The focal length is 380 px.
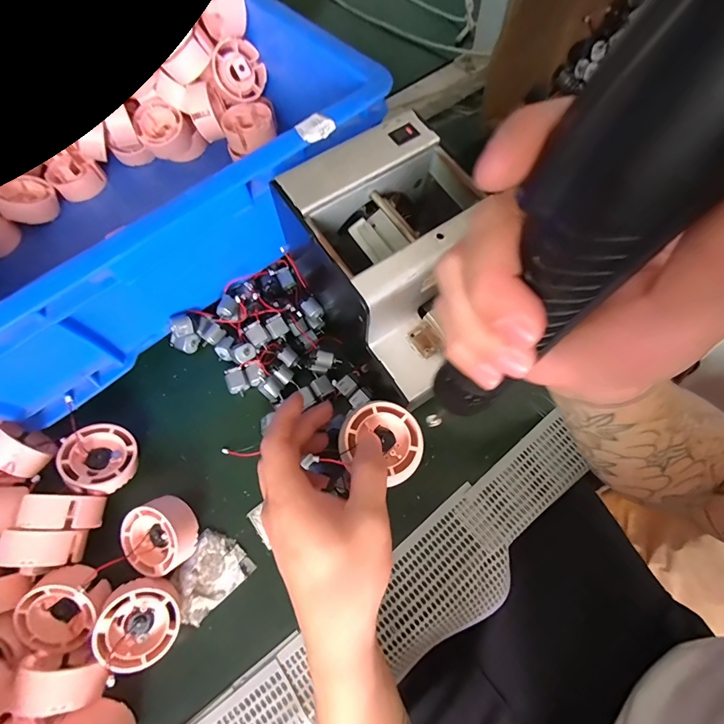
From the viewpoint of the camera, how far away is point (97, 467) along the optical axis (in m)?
0.322

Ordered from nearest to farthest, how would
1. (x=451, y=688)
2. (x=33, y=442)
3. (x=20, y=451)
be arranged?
(x=20, y=451) < (x=33, y=442) < (x=451, y=688)

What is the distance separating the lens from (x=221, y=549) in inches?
12.78

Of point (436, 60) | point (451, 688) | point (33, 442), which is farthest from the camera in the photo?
point (436, 60)

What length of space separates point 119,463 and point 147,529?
6.0 cm

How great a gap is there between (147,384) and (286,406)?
0.605ft

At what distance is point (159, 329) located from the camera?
355 millimetres

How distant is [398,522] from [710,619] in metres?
0.650

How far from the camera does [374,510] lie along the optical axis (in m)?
0.229

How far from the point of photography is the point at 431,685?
38.9 centimetres

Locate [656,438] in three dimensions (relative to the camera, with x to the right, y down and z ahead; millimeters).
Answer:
(176, 46, 230)

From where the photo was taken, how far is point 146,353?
14.42 inches

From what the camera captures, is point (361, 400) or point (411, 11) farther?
point (411, 11)

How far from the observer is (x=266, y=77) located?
424mm

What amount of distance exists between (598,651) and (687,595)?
45.5cm

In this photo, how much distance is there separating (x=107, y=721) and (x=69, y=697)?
0.031m

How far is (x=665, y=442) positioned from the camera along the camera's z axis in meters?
0.234

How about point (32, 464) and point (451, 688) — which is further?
point (451, 688)

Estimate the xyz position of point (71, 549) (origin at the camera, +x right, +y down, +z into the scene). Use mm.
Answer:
(-226, 146, 299)

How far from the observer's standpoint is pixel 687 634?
36.9cm

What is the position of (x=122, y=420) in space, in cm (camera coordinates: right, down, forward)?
(-22.1, 5.4, 35.5)

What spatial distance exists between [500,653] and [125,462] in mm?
400

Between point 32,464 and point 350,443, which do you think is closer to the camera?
point 350,443
